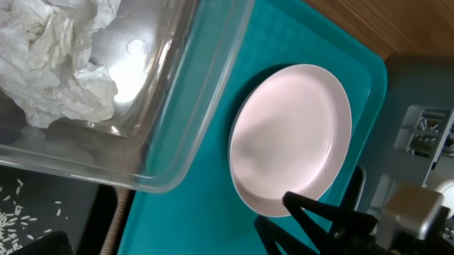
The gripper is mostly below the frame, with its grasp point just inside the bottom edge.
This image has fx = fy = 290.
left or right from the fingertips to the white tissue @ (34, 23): left
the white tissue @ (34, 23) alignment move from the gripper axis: 106 millimetres to the left, then 63 millimetres up
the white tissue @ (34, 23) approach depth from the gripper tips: 118 millimetres
